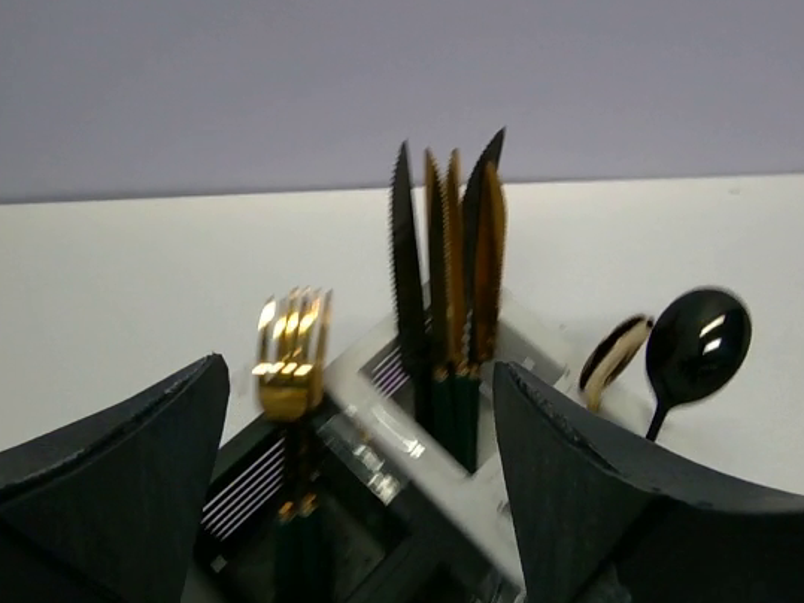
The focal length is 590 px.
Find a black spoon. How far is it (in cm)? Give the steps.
Position in the image: (700, 341)
Edge pixels: (656, 321), (711, 392)
Apparent size = √((711 − 656)² + (392 − 321)²) = 90 px
Real size ≈ 3.7 cm
Depth = focal length × real size ÷ apparent size = 590 × 3.7 ÷ 90 = 24.3 cm
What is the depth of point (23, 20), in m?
0.357
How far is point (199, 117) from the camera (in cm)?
43.2
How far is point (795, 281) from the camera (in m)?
0.485
